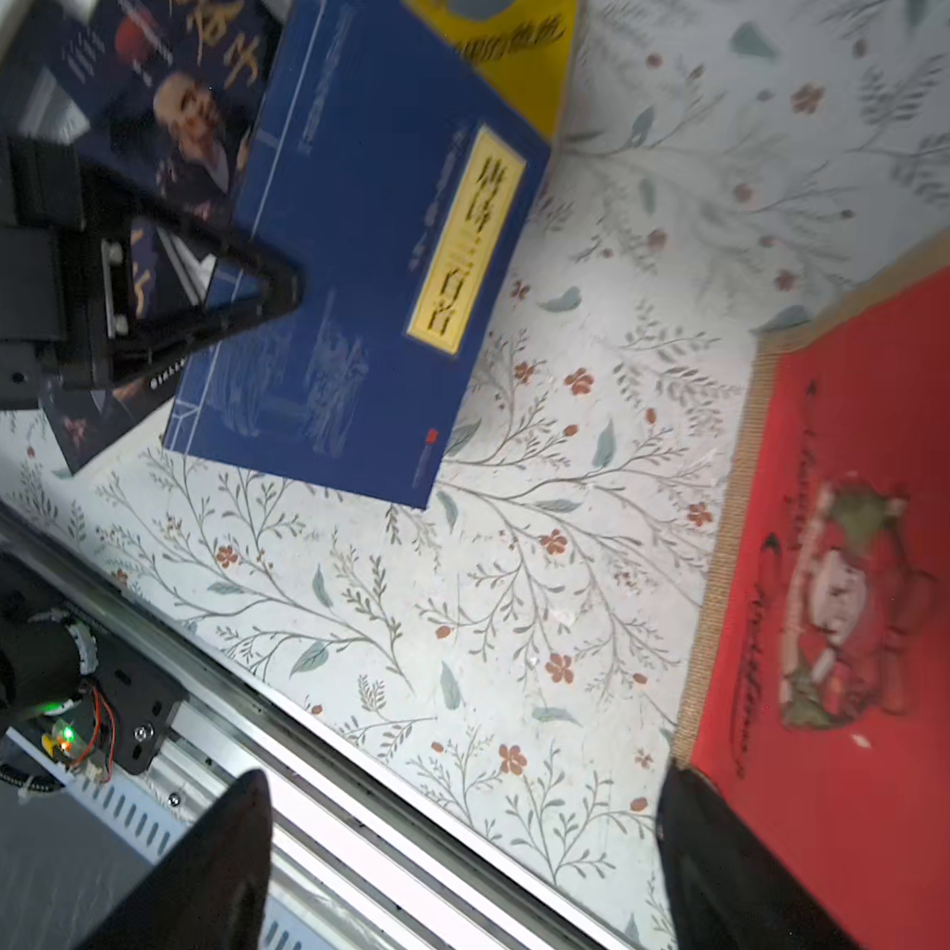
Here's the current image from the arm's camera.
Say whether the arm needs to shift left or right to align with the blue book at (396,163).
left

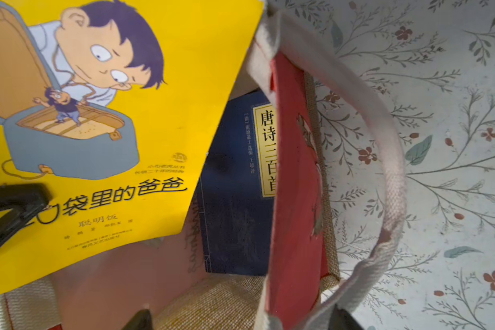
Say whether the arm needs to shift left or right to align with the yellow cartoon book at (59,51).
left

